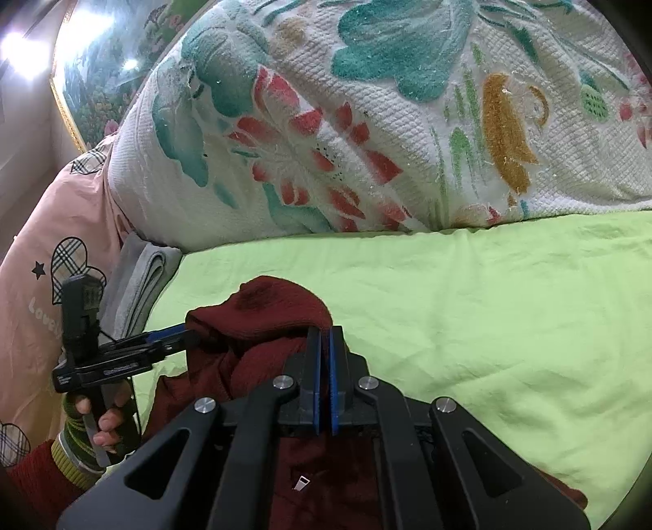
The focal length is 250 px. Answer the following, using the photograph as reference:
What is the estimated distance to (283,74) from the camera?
0.651 ft

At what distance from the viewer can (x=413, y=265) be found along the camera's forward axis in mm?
249

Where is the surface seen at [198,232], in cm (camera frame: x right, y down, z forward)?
(-24.6, -7.2, 45.1)

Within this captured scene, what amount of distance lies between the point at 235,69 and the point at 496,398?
389 mm

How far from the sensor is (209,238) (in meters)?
0.452

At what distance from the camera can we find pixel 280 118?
0.770 feet

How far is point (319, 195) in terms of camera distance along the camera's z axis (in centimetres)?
30.1

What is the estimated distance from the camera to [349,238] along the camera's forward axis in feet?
1.026

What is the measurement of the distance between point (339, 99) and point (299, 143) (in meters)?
0.070

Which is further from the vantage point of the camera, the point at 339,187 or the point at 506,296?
the point at 339,187

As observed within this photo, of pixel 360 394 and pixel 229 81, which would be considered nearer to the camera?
pixel 360 394

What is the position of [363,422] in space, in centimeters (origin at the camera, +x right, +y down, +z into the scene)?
(1.2, 4.6, 6.4)

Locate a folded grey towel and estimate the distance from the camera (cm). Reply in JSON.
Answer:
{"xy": [139, 281], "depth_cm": 45.0}

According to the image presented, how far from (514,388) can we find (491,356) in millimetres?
33

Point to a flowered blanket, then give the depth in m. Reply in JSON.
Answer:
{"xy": [367, 122], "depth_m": 0.213}

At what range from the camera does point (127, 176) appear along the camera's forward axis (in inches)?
16.22

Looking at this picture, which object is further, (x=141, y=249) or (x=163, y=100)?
(x=141, y=249)

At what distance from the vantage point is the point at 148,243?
0.552 meters

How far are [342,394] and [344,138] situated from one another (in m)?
0.237
